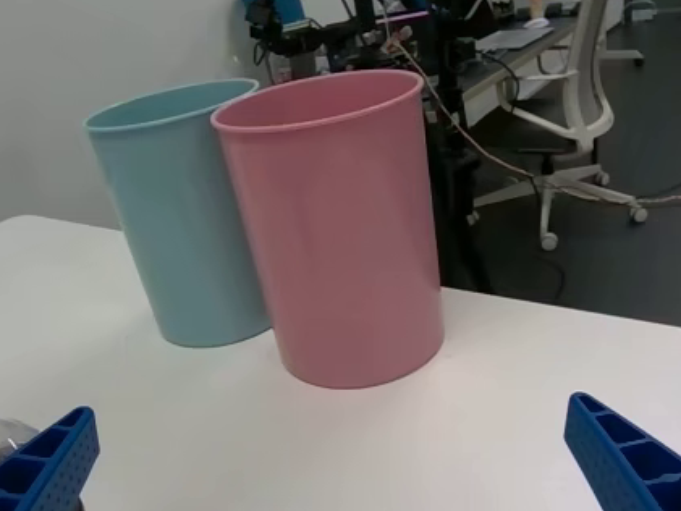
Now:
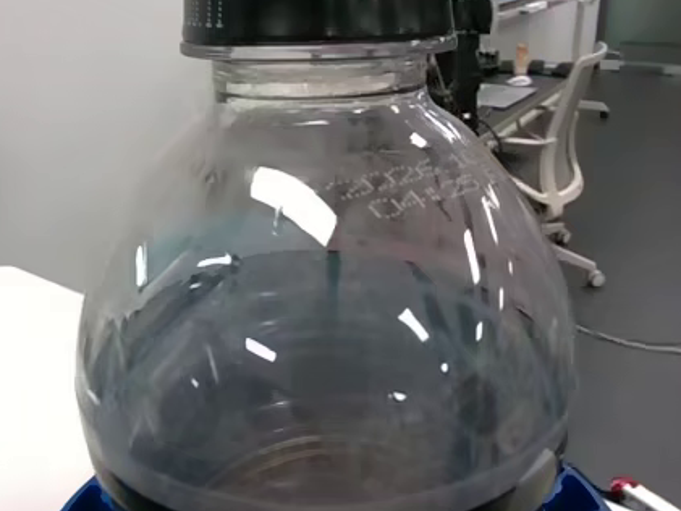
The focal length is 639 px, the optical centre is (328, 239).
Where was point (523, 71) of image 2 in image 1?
[539, 15]
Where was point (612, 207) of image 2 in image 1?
[652, 146]
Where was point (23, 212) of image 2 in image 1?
[51, 193]
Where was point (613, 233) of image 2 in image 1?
[655, 170]
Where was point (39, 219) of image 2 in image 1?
[68, 198]
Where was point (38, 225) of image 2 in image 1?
[67, 205]
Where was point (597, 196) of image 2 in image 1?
[636, 138]
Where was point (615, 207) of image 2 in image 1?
[655, 146]
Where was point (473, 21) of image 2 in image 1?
out of view
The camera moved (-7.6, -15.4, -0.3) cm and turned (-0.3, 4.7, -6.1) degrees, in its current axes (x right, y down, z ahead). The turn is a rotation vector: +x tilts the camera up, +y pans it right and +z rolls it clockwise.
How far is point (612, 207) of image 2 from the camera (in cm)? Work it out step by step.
Match in image 1: (652, 146)
Lens distortion: small
With the camera's turn undone = (652, 146) rotated by (0.3, -4.7, 6.1) degrees = (597, 177)
Parallax in y = 177 - 207 = -30 px
Pixels from centre = 177 - 239 = -62 px
Depth = (focal length × move down - pixels from centre × move ahead) / parallax = (639 × (-15.4) - (-62) × (-0.3)) / (-30) = (-9840.6 - 18.6) / (-30) = -9859.2 / (-30) = 328.6 cm
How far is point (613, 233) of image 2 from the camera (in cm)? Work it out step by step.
Match in image 1: (655, 170)
Lens distortion: small
With the camera's turn undone = (655, 170) rotated by (0.3, -4.7, 6.1) degrees = (597, 200)
Parallax in y = 200 - 233 = -33 px
Pixels from centre = 200 - 239 = -39 px
Depth = (focal length × move down - pixels from centre × move ahead) / parallax = (639 × (-15.4) - (-39) × (-0.3)) / (-33) = (-9840.6 - 11.7) / (-33) = -9852.3 / (-33) = 298.6 cm
